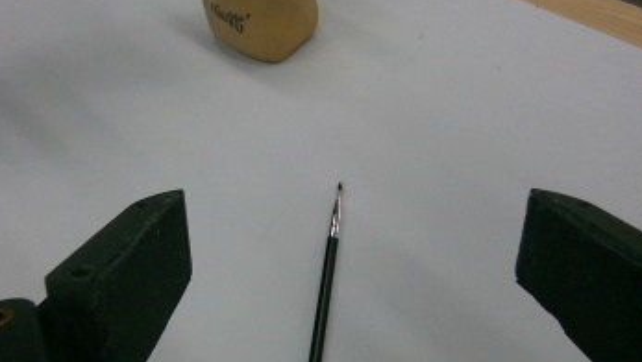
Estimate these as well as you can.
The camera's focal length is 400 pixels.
distance from camera to the thin black paintbrush located at 324,300?
192 mm.
Distance from the pot located at 259,10 to the spot at 407,337?
213 mm
Please verify whether the lens is less than 600 mm from the pot located at 259,10. Yes or no?
yes
the spot at 56,252 further than 100 mm from cam
Yes or no?
yes
So how far away from us is the spot at 415,28 in this picture?
Estimated at 319 mm.
How much distance separates the camera from the spot at 407,337?
It's 184 mm away.
When you look at this photo, can you tell me which of the two, the spot at 24,283 or the spot at 95,194, is positioned farther away from the camera that took it?
The spot at 95,194 is the more distant one.
How much distance separates the camera from the spot at 306,154?
Depth: 247 mm.
